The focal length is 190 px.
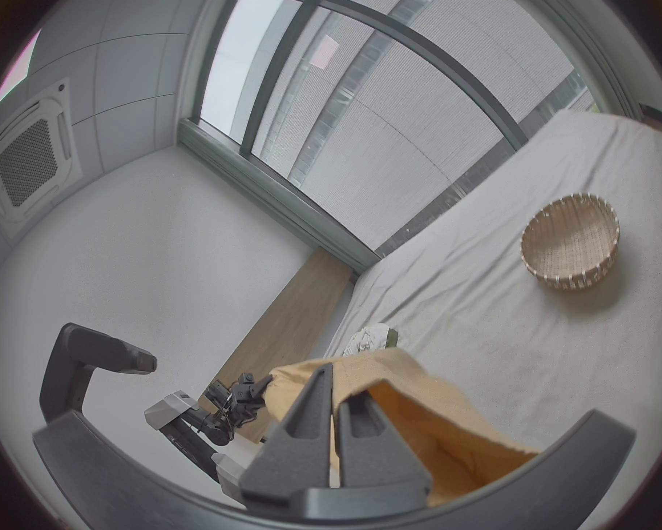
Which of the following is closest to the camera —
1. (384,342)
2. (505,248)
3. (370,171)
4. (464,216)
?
(505,248)

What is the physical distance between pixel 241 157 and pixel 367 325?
5.587 ft

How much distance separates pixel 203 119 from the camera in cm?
155.1

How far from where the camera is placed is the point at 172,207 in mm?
1262

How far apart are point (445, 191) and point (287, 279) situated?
133.8cm

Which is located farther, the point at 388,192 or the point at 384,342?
the point at 388,192

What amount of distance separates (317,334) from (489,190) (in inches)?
53.87

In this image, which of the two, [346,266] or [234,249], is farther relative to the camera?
[346,266]

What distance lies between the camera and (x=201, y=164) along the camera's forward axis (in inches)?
64.07

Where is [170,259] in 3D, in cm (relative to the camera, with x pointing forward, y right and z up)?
(108.7, -113.7, 4.5)

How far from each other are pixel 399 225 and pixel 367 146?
64.5 cm

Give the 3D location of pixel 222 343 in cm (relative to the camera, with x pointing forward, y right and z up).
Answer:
(99.6, -66.2, -47.5)

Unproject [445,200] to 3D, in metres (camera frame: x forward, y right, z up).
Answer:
(1.163, 0.807, 0.453)

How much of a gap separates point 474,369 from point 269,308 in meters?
1.15

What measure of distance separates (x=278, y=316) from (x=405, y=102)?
1.61 m

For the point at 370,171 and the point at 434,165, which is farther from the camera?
the point at 370,171

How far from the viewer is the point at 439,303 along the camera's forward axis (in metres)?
0.64

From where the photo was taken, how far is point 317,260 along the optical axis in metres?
1.63

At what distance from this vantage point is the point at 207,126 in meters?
1.53

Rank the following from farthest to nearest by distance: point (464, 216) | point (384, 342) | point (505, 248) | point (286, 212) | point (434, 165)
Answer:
point (286, 212), point (434, 165), point (464, 216), point (384, 342), point (505, 248)

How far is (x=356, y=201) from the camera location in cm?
146.1

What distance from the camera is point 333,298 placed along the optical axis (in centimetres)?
149.0

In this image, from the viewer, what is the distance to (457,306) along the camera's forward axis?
1.828 ft
